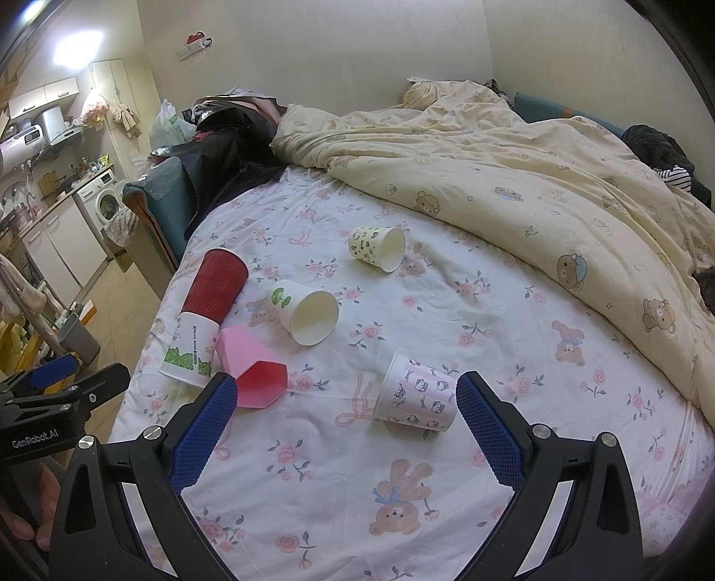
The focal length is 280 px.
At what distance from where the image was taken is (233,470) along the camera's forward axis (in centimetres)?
22.7

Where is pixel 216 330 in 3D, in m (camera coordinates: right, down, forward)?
(-0.160, 0.042, 0.312)

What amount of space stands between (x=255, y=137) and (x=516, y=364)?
117.3 cm

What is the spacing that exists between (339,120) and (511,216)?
100.6 centimetres

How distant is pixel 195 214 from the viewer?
0.600 meters

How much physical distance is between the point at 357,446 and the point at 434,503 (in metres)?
0.096

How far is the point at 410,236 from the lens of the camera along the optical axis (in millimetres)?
467

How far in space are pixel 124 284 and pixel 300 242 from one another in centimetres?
181.0

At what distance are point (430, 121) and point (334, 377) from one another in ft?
3.477

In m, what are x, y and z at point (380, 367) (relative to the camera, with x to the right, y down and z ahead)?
(0.039, 0.079, 0.304)

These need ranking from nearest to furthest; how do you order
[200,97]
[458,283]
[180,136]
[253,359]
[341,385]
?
[253,359] < [341,385] < [458,283] < [180,136] < [200,97]

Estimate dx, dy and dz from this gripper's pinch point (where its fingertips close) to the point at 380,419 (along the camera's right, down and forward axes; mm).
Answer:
(33, 87, 129)

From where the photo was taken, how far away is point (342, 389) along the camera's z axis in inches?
11.52

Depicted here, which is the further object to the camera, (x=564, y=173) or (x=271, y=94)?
(x=271, y=94)

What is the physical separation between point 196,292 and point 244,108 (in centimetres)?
101.1

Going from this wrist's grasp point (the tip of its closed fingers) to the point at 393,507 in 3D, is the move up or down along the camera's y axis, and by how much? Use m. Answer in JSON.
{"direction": "down", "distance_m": 0.149}

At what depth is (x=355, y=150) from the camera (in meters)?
0.649

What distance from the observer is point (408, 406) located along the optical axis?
216 mm

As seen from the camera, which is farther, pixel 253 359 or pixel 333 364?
pixel 333 364

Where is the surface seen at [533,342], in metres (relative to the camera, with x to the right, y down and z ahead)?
(0.225, 0.054, 0.273)

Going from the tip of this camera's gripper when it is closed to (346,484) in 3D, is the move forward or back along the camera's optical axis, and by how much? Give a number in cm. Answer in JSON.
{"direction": "forward", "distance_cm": 8.4}

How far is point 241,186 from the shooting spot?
790 millimetres

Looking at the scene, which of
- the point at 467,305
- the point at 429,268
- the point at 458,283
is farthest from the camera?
the point at 429,268

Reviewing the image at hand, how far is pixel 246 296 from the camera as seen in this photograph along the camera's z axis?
0.423m

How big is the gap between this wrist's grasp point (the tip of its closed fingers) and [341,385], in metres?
0.179

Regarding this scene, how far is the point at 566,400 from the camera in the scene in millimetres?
210

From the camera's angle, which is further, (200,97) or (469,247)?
(200,97)
